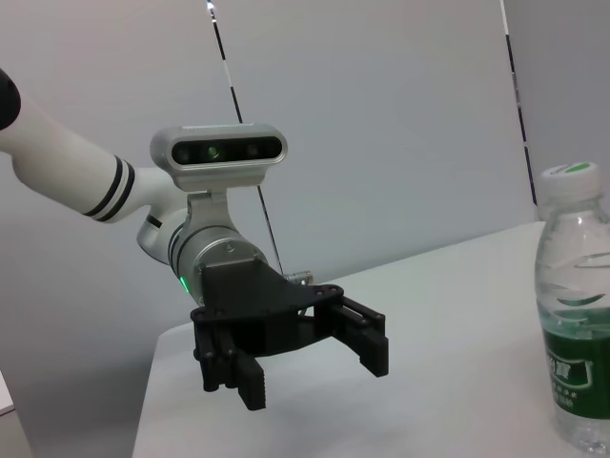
what depth is the bottle at (576, 324) at
(a) 33.9 centimetres
(b) 17.9 centimetres
(c) 64.0 centimetres
Answer:
(a) 33.9 centimetres
What's the camera depth reading for pixel (248, 130)?
(a) 40.7 centimetres
(b) 21.0 centimetres
Answer:
(a) 40.7 centimetres
Which object has the greater depth, pixel (10, 125) or pixel (53, 270)?
(a) pixel (10, 125)
(b) pixel (53, 270)
Answer:
(b) pixel (53, 270)
what is distance between pixel (11, 321) and the bottle at (576, 324)
(a) 72.9 centimetres
(b) 138.0 centimetres
(c) 38.5 centimetres
Answer:
(a) 72.9 centimetres
How far from the camera would you say pixel (11, 321) is?
(a) 43.3 centimetres
(b) 79.7 centimetres
(c) 23.6 centimetres
Answer:
(b) 79.7 centimetres
Which one is less deep in the scene, pixel (486, 218) or pixel (253, 310)?
(a) pixel (253, 310)
(b) pixel (486, 218)
Answer:
(a) pixel (253, 310)
